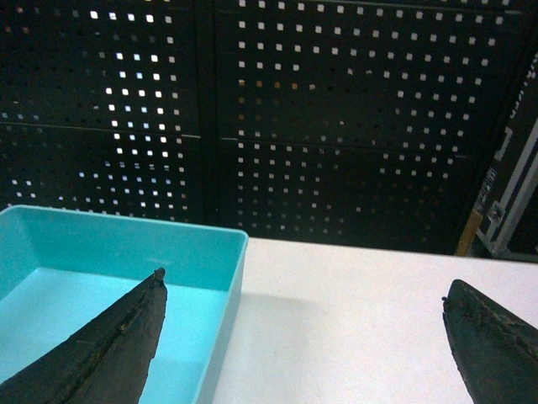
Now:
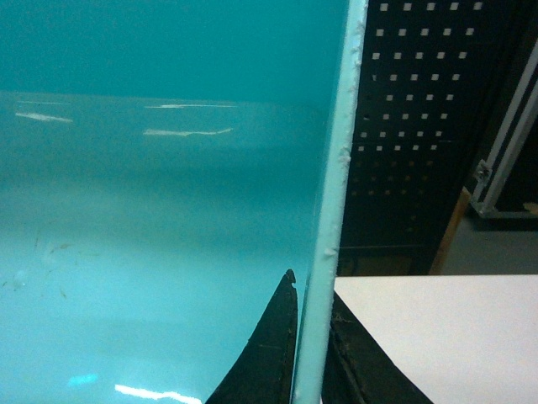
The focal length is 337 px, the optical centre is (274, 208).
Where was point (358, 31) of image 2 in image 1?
moved
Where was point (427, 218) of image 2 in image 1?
[440, 229]
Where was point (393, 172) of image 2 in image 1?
[412, 181]
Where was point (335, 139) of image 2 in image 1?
moved
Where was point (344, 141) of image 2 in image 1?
moved
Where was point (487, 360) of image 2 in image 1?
hidden
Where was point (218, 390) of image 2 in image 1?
on the gripper
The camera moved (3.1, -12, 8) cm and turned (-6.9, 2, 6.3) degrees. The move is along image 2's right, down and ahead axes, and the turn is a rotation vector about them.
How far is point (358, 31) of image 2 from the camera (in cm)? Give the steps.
Same point in image 1: it moved, so can't triangulate
Estimated depth ~ 6.7 cm
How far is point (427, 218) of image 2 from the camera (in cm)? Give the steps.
Same point in image 1: (440, 229)
Lens distortion: small
Corrected for the turn = (440, 229) rotated by (6.9, -2, -6.3) degrees = (425, 171)
Shift in y = 171 - 218 = -47 px
Pixels from centre = 171 - 208 = -37 px
Depth = (focal length * move down - pixels from centre * move ahead) / shift = (337 * (-12) - (-37) * 8) / (-47) = (-4044 - (-296)) / (-47) = -3748 / (-47) = 79.7 cm
